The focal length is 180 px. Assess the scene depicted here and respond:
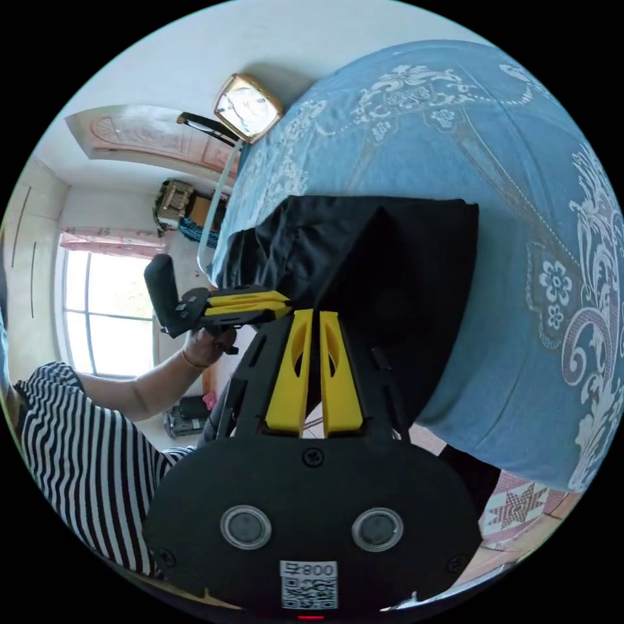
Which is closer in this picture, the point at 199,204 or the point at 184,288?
the point at 199,204

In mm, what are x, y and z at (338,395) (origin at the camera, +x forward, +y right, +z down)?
(70, 10, 31)

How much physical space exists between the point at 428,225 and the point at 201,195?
8.897ft

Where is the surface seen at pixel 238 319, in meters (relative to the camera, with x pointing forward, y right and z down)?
(0.190, -0.083, 0.000)

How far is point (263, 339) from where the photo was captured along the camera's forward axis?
0.095 meters

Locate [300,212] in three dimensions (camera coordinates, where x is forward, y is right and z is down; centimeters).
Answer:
(29.7, -2.6, -19.4)

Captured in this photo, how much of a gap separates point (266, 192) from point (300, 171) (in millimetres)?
175

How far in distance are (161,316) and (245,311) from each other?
0.386 feet

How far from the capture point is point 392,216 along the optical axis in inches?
6.60

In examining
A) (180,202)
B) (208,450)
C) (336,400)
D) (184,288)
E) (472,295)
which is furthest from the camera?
(184,288)

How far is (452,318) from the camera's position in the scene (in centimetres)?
12.9

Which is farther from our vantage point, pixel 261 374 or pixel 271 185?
pixel 271 185

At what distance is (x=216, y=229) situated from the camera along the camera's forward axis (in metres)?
1.995

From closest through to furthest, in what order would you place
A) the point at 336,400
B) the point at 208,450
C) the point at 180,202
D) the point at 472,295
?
the point at 208,450
the point at 336,400
the point at 472,295
the point at 180,202

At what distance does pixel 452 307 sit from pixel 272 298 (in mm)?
189

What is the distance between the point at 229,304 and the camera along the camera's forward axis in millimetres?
208

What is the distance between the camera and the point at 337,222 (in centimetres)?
23.5

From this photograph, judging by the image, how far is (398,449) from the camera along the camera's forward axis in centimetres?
4.5

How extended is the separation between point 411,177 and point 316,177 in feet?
0.686

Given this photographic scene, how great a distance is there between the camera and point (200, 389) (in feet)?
10.229

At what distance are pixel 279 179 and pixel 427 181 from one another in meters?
0.432

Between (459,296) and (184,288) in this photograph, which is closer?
(459,296)

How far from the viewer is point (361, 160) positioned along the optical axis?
220 millimetres
